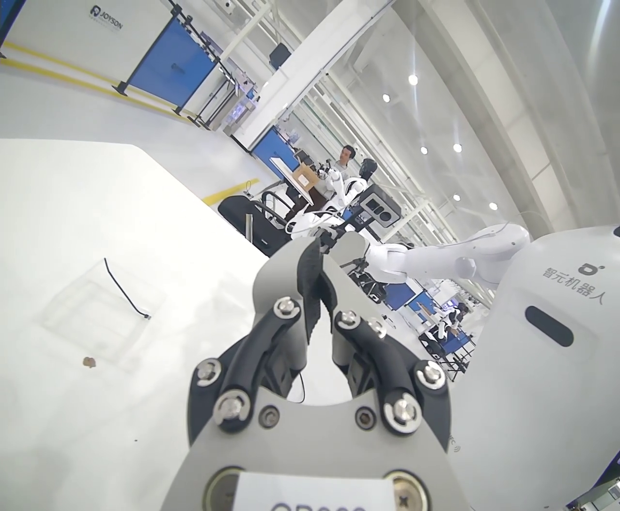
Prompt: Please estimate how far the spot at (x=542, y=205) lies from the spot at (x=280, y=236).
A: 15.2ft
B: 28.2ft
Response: A: 15.2ft

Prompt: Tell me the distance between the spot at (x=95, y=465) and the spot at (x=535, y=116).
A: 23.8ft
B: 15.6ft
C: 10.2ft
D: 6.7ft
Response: B: 15.6ft

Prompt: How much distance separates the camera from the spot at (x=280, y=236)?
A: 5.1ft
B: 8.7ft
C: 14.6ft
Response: A: 5.1ft

